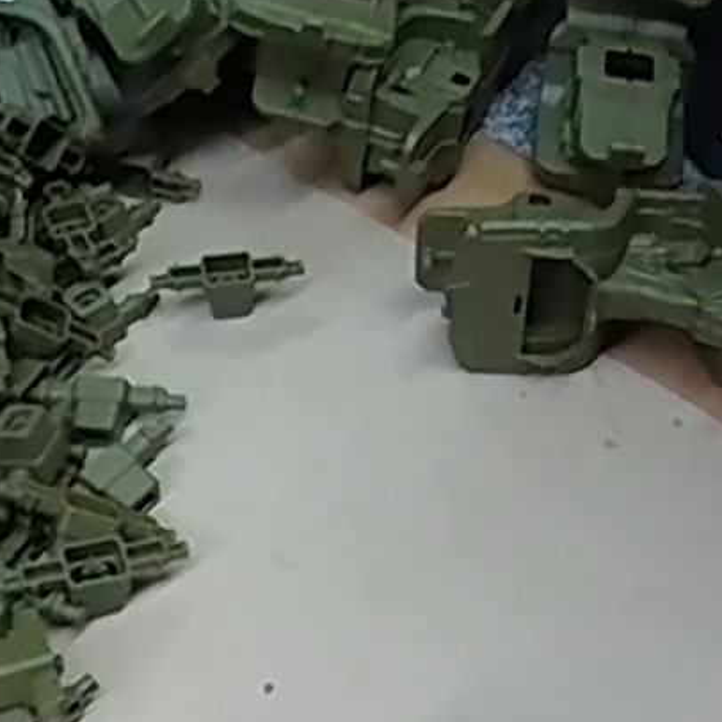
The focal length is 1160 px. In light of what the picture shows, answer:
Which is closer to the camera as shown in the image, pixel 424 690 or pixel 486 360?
pixel 424 690

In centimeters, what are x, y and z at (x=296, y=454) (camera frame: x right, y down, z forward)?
(-2.7, 4.0, 48.5)

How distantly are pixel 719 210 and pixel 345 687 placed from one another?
0.252 metres

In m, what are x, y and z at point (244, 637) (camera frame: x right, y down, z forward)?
(-0.044, 0.105, 0.432)

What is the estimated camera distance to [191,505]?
47.4cm

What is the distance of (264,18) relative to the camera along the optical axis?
538 millimetres

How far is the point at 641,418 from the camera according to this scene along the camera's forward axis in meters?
0.504

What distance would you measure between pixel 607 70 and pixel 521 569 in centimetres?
26.7

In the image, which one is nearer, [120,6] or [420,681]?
[420,681]

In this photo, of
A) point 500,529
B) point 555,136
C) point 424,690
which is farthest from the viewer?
point 555,136

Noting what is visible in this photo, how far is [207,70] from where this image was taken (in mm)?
559

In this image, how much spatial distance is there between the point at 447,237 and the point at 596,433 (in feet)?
0.353

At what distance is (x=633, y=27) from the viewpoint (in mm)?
610

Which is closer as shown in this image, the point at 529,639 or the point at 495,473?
the point at 529,639

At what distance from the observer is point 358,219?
1.974ft

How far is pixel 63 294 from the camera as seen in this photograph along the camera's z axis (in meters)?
0.519

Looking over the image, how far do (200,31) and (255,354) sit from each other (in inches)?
6.05

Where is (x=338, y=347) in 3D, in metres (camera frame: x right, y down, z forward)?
(-0.010, -0.005, 0.528)

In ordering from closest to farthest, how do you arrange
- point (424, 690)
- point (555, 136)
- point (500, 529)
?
point (424, 690)
point (500, 529)
point (555, 136)

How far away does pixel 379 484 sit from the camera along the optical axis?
478mm

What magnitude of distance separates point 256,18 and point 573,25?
0.171 metres

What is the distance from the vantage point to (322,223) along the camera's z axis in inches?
24.09

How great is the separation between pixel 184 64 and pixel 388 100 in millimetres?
96
